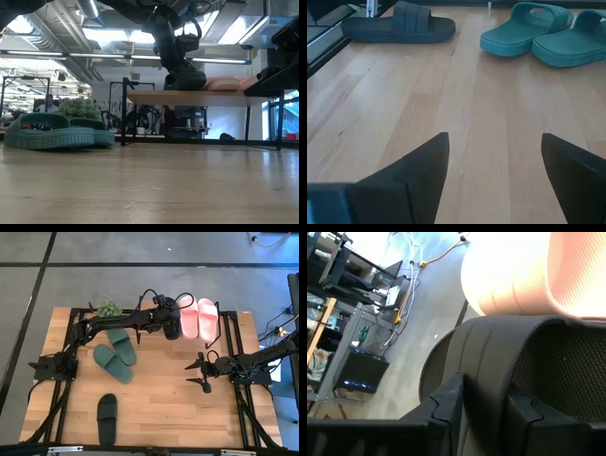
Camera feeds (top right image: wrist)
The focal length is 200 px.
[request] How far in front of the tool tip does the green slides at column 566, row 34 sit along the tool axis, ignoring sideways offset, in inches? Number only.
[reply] 12.5
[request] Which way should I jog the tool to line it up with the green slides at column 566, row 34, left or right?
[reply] right
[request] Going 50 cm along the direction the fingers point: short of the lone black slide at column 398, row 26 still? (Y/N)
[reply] N
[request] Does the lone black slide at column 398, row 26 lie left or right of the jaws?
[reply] left
